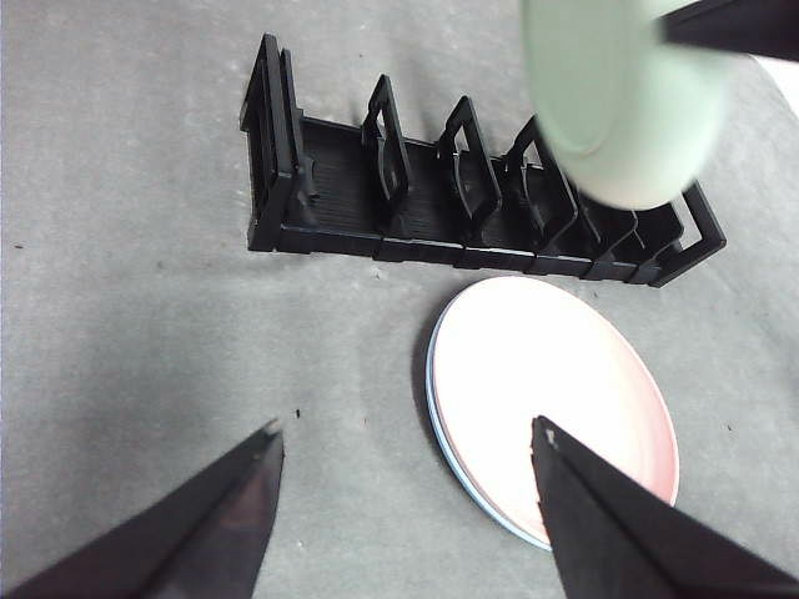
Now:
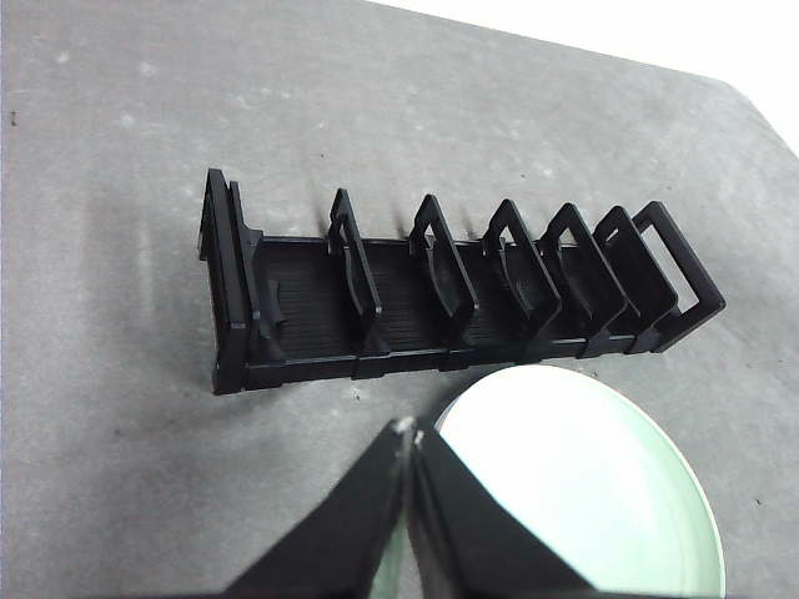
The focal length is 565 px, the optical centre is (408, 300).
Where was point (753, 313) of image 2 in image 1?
[747, 269]
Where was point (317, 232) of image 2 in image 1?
[352, 123]
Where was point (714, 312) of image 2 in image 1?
[714, 250]
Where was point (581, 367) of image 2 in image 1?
[582, 287]
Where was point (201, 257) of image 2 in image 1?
[242, 127]
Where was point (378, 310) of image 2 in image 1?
[411, 186]
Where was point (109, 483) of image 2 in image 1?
[150, 306]
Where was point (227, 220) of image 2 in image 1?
[279, 82]
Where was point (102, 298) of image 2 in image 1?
[150, 148]
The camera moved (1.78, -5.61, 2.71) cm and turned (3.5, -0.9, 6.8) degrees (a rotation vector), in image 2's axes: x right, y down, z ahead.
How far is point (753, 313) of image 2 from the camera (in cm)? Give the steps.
Match in image 1: (747, 269)
Lens distortion: small
Corrected for the turn = (747, 269) rotated by (-3.5, 0.9, -6.8) degrees = (754, 263)
Shift in y = 263 - 313 = -50 px
Pixels from centre = 263 - 300 = -37 px
Depth = (focal length * move down - pixels from centre * move ahead) / shift = (565 * (-5.61) - (-37) * 2.71) / (-50) = (-3169.65 - (-100.27)) / (-50) = -3069.38 / (-50) = 61.4 cm
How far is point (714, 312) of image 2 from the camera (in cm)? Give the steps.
Match in image 1: (714, 250)
Lens distortion: small
Corrected for the turn = (714, 250) rotated by (-3.5, 0.9, -6.8) degrees = (718, 248)
Shift in y = 248 - 312 = -64 px
Pixels from centre = 248 - 300 = -52 px
Depth = (focal length * move down - pixels from centre * move ahead) / shift = (565 * (-5.61) - (-52) * 2.71) / (-64) = (-3169.65 - (-140.92)) / (-64) = -3028.73 / (-64) = 47.3 cm
